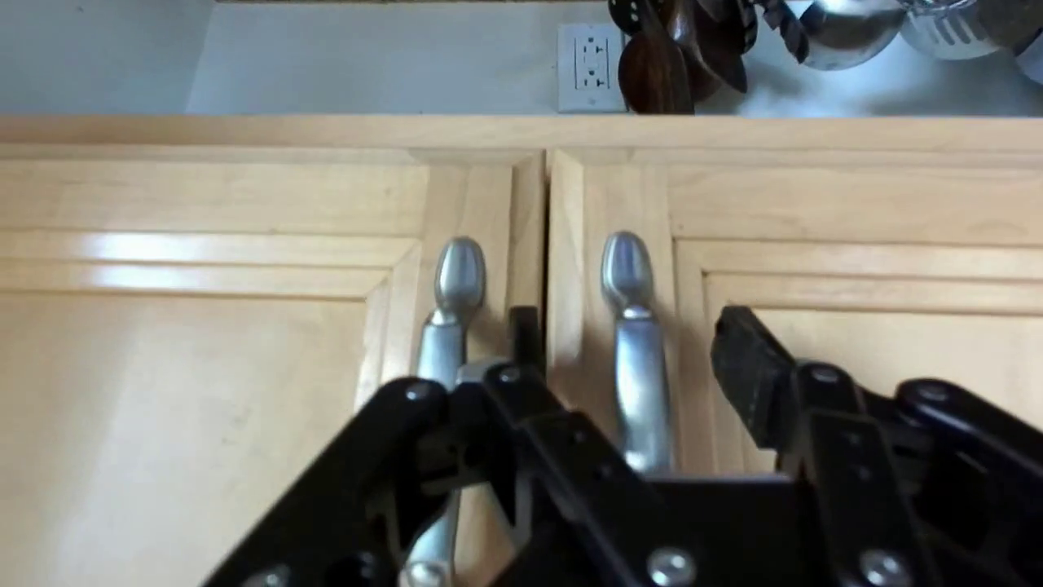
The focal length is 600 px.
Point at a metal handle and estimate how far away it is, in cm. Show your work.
Pixel: (641, 383)
Opposite edges: (614, 356), (663, 350)
Span in the image = √((663 − 614)² + (356 − 350)²) = 49 px
True span ≈ 1.3 cm
Depth = focal length × true span ÷ span in the image = 600 × 1.3 ÷ 49 = 15.9 cm
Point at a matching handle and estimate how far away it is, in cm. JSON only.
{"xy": [459, 280], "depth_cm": 18.1}
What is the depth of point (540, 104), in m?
0.603
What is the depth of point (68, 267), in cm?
19.9
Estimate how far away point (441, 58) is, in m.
0.628
